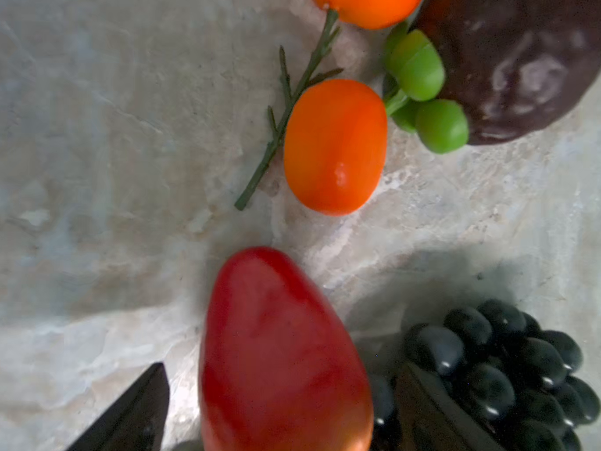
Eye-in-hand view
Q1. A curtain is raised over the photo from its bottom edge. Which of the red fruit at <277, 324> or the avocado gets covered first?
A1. The red fruit.

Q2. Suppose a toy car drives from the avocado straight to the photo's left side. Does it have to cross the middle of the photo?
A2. Yes.

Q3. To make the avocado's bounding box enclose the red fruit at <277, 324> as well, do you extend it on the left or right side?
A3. Left.

